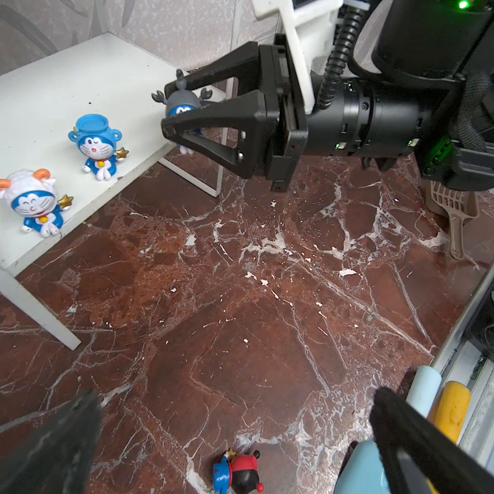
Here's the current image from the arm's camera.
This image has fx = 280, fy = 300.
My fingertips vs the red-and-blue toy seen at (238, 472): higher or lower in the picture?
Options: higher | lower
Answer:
higher
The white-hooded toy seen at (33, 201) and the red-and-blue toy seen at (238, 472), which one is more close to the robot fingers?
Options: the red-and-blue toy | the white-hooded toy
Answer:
the white-hooded toy
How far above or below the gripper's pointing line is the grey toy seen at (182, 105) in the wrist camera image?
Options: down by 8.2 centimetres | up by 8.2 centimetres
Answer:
up by 8.2 centimetres
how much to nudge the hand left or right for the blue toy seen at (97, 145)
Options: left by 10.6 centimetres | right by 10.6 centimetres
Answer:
left by 10.6 centimetres
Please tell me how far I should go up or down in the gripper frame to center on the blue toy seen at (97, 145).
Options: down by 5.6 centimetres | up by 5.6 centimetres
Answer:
up by 5.6 centimetres
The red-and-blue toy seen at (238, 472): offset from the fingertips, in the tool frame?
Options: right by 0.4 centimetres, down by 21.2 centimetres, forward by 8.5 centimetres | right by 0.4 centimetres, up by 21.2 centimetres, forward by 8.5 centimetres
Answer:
right by 0.4 centimetres, down by 21.2 centimetres, forward by 8.5 centimetres
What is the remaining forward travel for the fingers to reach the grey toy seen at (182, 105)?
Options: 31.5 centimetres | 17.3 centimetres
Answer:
17.3 centimetres
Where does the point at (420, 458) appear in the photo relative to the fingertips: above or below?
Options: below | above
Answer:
below
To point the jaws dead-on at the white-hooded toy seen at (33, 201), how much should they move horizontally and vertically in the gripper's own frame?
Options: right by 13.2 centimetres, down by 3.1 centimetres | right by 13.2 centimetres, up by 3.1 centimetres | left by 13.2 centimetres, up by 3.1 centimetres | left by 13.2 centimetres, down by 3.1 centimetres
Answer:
left by 13.2 centimetres, up by 3.1 centimetres
